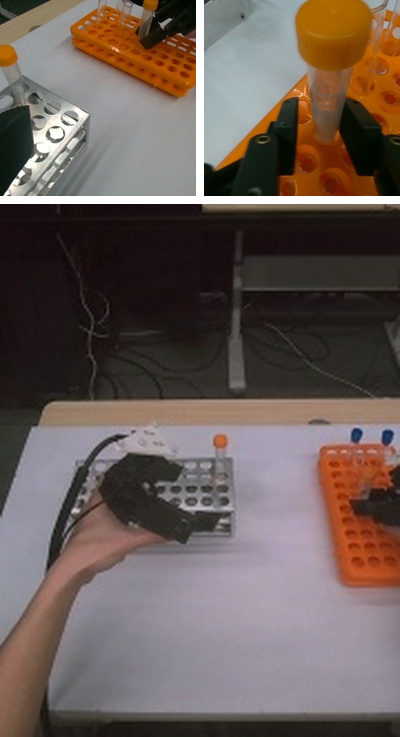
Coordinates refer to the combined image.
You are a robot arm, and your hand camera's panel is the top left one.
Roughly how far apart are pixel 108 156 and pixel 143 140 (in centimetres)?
5.9

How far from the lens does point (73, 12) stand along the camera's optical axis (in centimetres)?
47.3

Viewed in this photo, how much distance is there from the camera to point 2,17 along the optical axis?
1.585m

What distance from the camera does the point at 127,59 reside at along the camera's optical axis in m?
0.321

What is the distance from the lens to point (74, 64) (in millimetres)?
360

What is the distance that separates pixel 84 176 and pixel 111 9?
1.120 feet

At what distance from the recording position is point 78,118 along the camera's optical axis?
0.205m

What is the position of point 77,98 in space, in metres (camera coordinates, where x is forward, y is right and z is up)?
(0.312, -0.034, 0.000)

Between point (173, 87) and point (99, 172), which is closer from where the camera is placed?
point (99, 172)

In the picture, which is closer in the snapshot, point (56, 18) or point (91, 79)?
point (91, 79)

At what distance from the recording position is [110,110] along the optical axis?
302 mm

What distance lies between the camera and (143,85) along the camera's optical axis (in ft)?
1.113

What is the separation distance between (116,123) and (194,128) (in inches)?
5.04

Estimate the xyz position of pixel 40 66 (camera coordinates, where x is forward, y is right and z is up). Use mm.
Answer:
(349, -105, 57)

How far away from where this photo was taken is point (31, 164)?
0.555 ft

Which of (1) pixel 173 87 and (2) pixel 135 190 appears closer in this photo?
(2) pixel 135 190

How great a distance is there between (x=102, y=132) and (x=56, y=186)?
0.093 m
